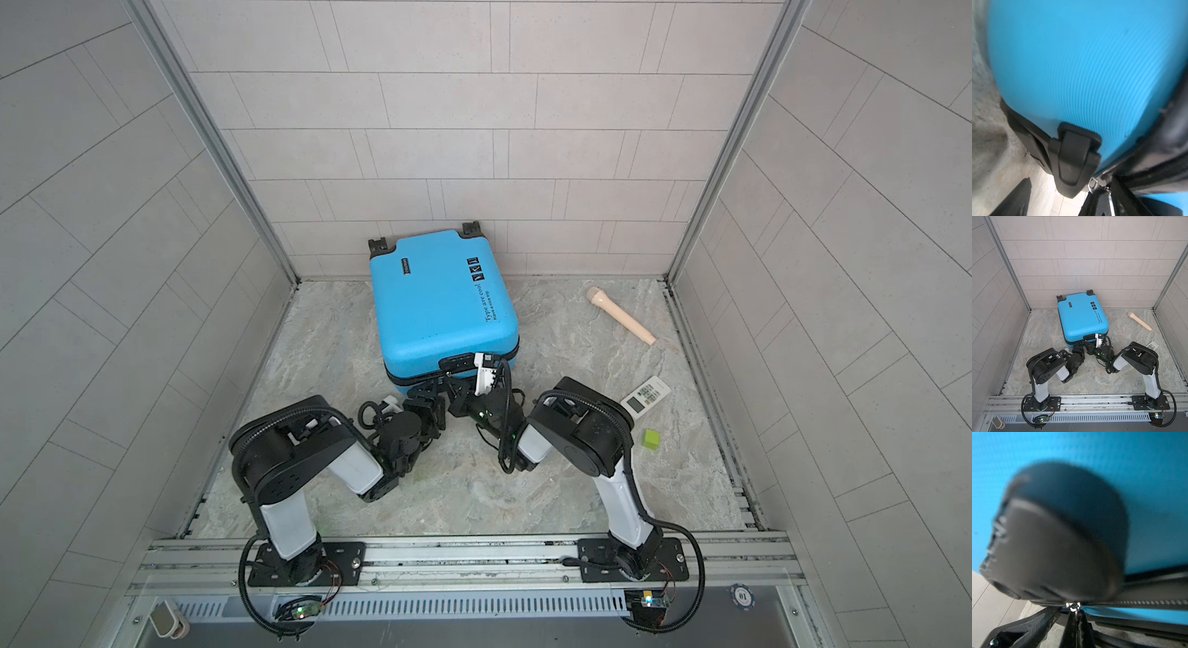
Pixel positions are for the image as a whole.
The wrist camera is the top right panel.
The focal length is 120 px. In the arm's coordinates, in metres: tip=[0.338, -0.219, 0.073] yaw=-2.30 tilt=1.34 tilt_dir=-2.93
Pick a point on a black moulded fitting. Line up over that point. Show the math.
Black moulded fitting: pixel (1076, 155)
Where the gripper would land: (996, 159)
Gap right in the image: about 0.013 m
Gap up in the image: about 0.041 m
Image right, in the arm's axes = (cos(yaw), sin(yaw)) = (cos(-2.30), sin(-2.30)) = (-0.666, -0.746)
Image up, in the arm's axes = (-sin(yaw), cos(yaw)) = (0.746, -0.666)
Move = gap right * image right + gap up * image up = 0.013 * (-0.666, -0.746) + 0.041 * (0.746, -0.666) = (0.022, -0.037) m
New position = tip + move = (0.338, -0.219) + (0.022, -0.037) = (0.360, -0.256) m
Distance to move = sqrt(0.022^2 + (-0.037)^2) = 0.043 m
Lined up before moving (within 0.02 m)? 0.043 >= 0.02, so no
